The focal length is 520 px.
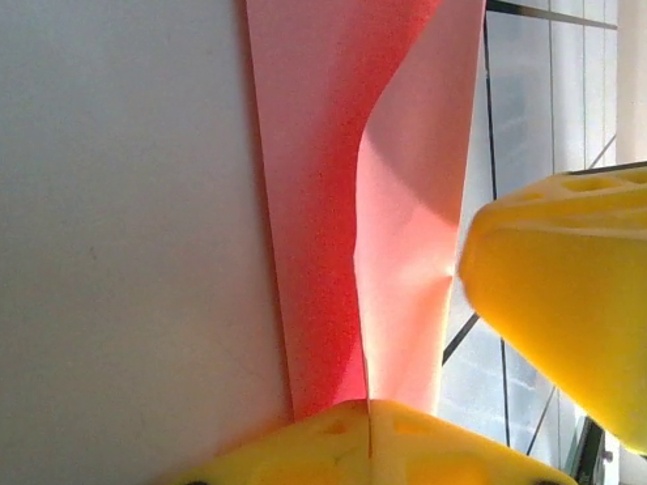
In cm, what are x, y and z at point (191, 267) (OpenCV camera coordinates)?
(-1.9, 0.3, 7.4)

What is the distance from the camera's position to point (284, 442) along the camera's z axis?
76 mm

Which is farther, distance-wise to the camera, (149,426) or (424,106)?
(424,106)

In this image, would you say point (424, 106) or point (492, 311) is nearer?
point (492, 311)

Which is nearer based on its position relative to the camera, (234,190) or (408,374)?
(234,190)

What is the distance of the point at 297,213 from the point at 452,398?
98 mm

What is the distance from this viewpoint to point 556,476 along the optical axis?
65 millimetres

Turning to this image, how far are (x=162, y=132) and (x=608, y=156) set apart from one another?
468mm

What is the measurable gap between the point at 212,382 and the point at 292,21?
6.0cm

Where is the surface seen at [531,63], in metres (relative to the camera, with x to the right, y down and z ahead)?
(0.090, -0.078, 0.218)

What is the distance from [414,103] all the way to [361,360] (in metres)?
0.059

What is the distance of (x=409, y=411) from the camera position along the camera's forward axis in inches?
3.32

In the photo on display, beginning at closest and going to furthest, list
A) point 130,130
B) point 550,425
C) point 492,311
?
point 130,130
point 492,311
point 550,425

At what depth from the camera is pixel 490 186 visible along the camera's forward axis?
0.181m

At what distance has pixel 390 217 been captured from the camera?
11.3cm

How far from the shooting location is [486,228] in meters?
0.089

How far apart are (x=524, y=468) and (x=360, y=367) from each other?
1.89 inches

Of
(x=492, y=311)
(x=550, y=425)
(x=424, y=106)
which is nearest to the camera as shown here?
(x=492, y=311)

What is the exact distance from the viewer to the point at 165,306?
0.071 meters

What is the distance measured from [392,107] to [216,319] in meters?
0.062

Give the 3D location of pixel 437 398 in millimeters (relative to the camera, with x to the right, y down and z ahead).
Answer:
(30, 42, 137)

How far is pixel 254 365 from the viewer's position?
0.281 ft

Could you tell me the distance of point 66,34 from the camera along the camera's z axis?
0.058m
